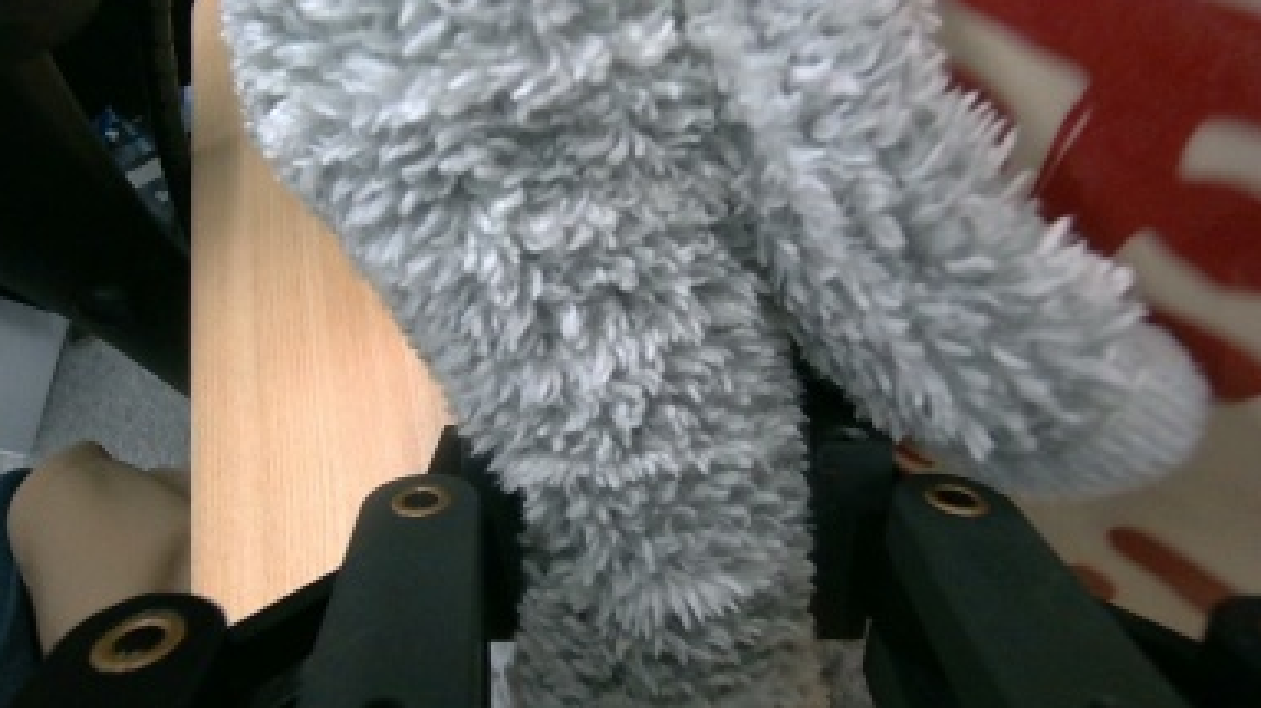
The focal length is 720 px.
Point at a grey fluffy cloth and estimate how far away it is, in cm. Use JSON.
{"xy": [643, 159], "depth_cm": 6.8}
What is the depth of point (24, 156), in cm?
24.4
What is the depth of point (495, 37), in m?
0.064
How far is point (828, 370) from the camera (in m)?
0.077
